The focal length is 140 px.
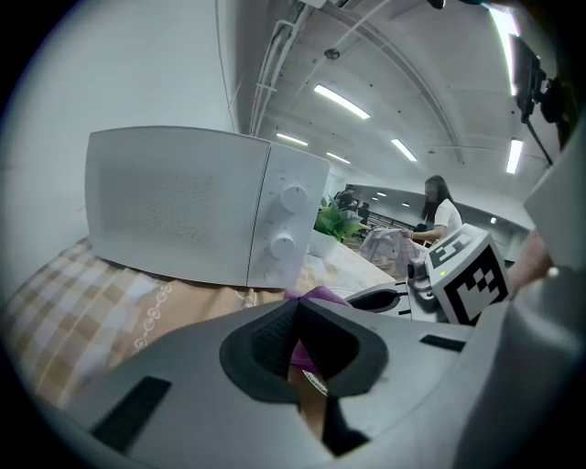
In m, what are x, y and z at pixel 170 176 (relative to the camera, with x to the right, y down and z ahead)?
(-0.175, -0.081, 0.149)

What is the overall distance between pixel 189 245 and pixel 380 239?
154.4 cm

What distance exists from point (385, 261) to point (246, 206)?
146.6 cm

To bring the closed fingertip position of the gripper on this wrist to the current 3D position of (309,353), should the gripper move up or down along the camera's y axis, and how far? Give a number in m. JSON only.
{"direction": "down", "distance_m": 0.034}

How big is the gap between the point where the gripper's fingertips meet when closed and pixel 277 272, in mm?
146

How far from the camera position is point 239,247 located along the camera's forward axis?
0.703 ft

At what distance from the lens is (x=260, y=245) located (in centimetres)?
22.2

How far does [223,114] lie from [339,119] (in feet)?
10.541

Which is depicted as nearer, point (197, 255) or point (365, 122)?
point (197, 255)

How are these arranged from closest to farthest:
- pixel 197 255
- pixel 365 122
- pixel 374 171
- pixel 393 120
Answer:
pixel 197 255, pixel 393 120, pixel 365 122, pixel 374 171

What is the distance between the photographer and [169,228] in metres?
0.173

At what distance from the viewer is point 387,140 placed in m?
3.179

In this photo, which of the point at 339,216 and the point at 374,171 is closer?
the point at 339,216

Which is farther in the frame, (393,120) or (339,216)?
(393,120)

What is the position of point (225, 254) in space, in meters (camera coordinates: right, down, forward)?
(-0.113, 0.034, 0.212)

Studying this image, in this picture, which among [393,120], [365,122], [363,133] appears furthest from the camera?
[363,133]

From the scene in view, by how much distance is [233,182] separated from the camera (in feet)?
0.587

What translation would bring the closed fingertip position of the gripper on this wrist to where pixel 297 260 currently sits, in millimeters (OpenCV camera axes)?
(-3, -3, 141)

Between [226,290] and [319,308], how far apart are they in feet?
0.684

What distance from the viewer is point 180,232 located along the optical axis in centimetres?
18.0

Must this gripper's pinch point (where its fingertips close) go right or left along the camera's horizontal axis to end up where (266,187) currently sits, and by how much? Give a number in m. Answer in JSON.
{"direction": "left", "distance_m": 0.048}

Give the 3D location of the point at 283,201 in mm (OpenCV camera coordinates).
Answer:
(-16, -46, 193)

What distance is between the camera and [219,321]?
0.068 metres

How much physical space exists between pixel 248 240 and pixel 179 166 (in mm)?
151

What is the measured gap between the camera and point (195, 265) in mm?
204

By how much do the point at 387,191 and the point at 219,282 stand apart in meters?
5.668

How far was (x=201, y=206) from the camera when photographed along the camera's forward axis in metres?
0.177
